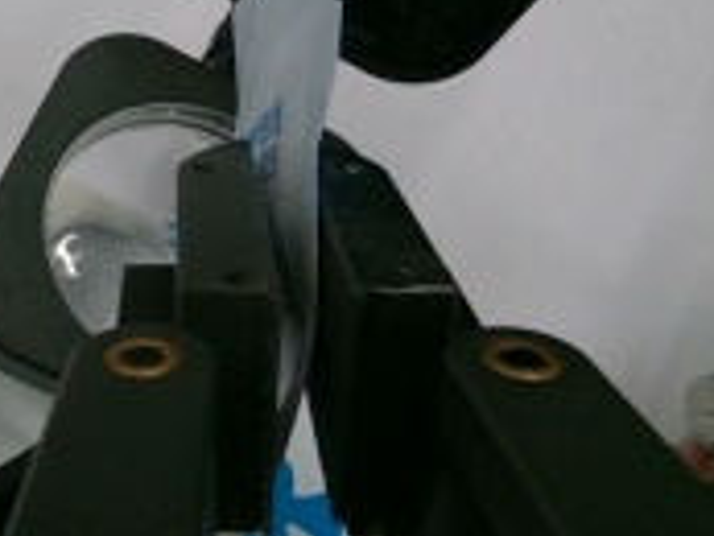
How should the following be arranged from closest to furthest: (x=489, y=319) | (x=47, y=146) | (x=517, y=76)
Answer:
(x=47, y=146)
(x=489, y=319)
(x=517, y=76)

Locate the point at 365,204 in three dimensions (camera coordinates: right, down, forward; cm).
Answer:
(0.0, -0.7, 9.8)

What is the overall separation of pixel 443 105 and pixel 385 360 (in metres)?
0.25

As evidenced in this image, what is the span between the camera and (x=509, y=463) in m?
0.07

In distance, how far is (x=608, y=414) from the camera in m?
0.07

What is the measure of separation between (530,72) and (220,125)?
191 millimetres

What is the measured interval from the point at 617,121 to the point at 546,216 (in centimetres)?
5.9

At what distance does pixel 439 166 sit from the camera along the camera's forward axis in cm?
31.1

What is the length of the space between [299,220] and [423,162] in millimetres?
216

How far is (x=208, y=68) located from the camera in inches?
7.20

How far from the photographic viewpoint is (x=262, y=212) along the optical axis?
9.6 centimetres

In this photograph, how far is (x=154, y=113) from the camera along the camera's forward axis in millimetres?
176

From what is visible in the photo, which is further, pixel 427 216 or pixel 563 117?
pixel 563 117

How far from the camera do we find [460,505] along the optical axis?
0.260 ft

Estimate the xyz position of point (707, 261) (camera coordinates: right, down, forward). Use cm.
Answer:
(12.5, -0.3, 35.7)

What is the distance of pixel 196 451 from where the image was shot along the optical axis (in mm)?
64

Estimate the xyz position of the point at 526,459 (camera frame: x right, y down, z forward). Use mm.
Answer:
(11, 13, 67)

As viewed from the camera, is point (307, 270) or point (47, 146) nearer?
point (307, 270)

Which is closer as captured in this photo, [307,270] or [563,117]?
[307,270]

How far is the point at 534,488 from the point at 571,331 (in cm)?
25.8

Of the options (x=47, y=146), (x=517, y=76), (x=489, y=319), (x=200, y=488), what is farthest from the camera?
(x=517, y=76)

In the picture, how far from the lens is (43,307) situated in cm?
15.1

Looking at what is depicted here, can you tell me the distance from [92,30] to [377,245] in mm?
206
